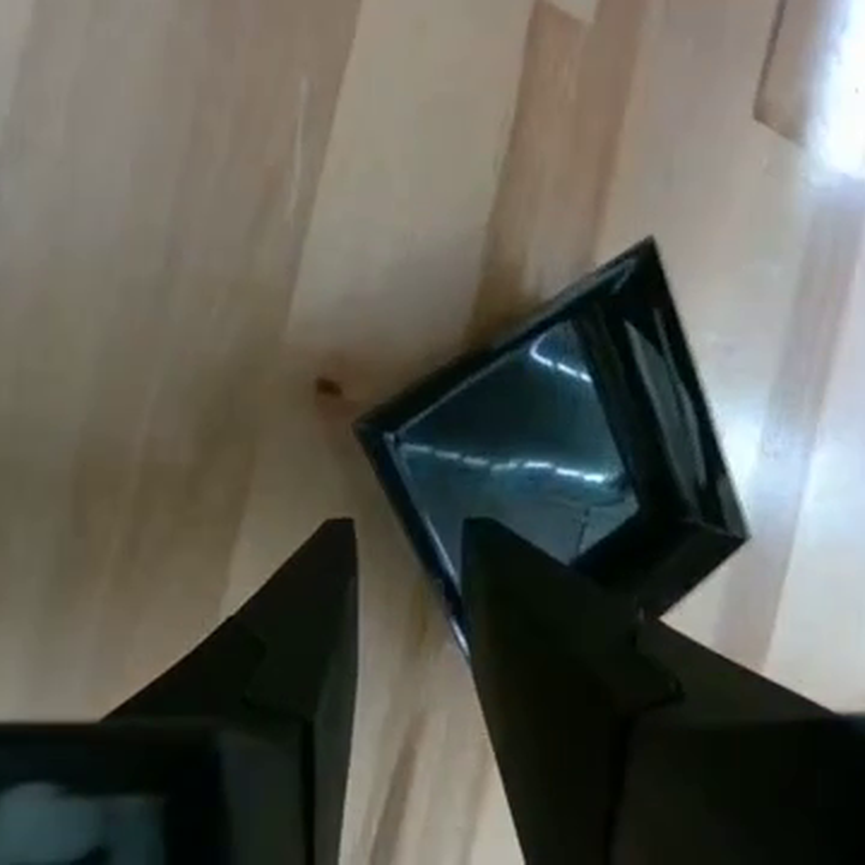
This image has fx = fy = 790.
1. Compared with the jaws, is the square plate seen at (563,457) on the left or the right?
Going by the photo, right.
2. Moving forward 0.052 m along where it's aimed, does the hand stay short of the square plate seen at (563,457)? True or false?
False.
